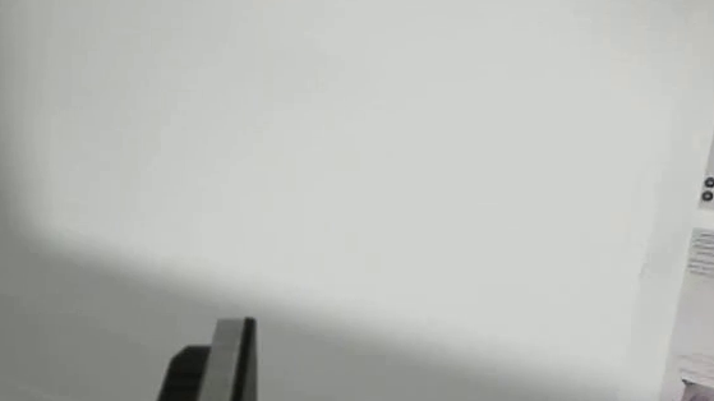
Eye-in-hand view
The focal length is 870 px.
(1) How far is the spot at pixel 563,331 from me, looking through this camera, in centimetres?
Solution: Approx. 53.2 centimetres
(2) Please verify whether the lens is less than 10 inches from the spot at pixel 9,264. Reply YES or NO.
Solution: NO
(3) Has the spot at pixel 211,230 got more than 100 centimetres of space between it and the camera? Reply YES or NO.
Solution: NO
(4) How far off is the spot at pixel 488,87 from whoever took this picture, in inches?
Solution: Approx. 22.7 inches
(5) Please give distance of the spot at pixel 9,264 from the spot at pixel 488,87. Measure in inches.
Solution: Approx. 19.4 inches
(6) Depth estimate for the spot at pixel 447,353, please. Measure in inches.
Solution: Approx. 21.9 inches
